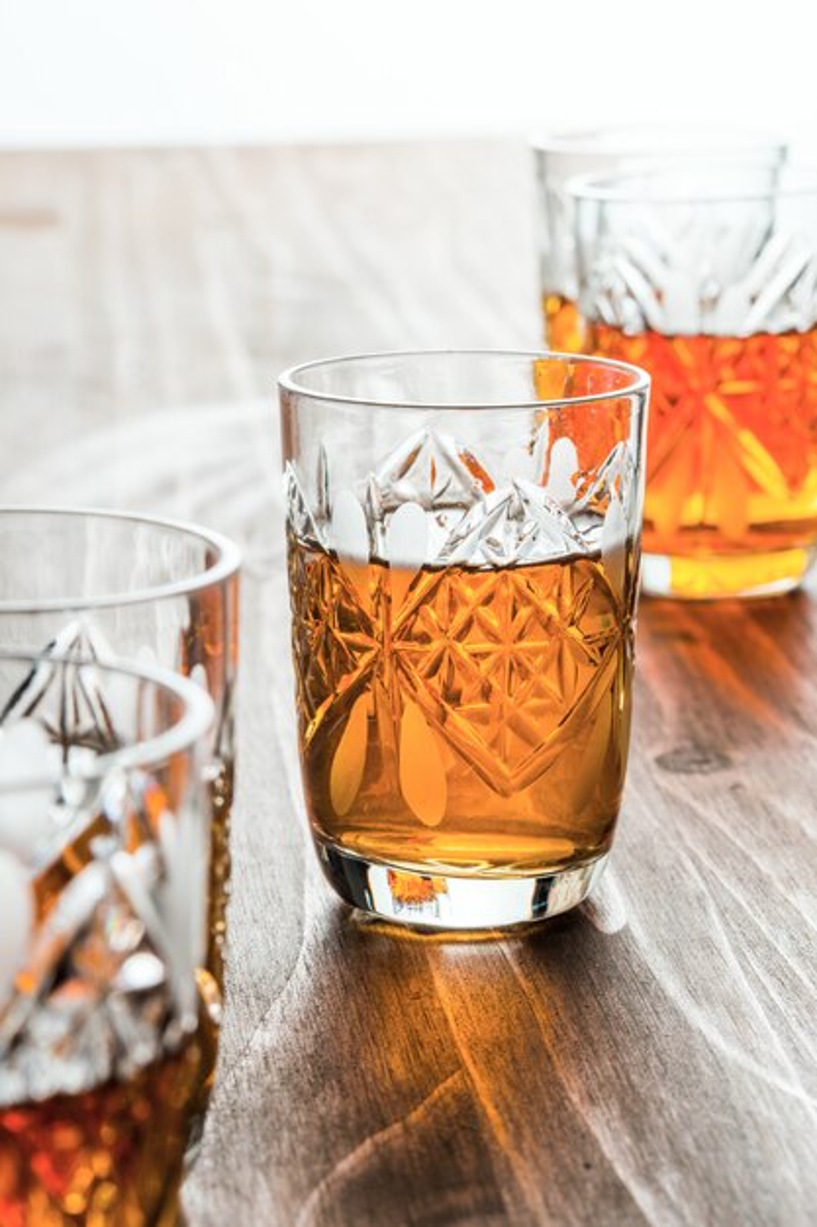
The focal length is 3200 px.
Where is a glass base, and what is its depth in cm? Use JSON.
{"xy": [455, 892], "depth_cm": 58.0}
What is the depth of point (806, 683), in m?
0.74
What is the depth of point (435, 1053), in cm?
54.3
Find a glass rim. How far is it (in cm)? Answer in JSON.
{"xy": [475, 404], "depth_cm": 57.0}
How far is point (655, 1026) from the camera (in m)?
0.55
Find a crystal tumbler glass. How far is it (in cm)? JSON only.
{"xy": [465, 624], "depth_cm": 57.4}
